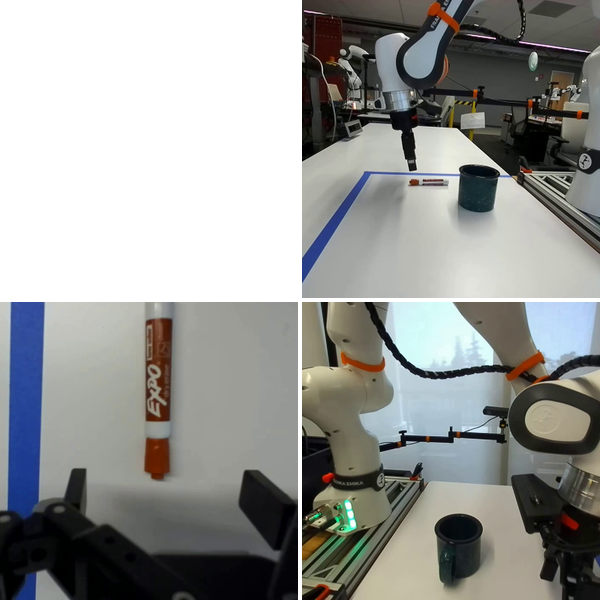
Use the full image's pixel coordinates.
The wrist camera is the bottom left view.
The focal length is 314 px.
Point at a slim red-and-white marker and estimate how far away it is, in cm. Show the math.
Position in the image: (158, 386)
Edges: (145, 386), (171, 386)
Size in pixels = 171 - 145 = 26 px
Physical size: about 1.7 cm
Depth = focal length * physical size / size in pixels = 314 * 1.7 / 26 = 20.5 cm
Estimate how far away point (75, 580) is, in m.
0.102
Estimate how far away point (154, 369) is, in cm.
20.7
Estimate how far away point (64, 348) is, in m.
0.220
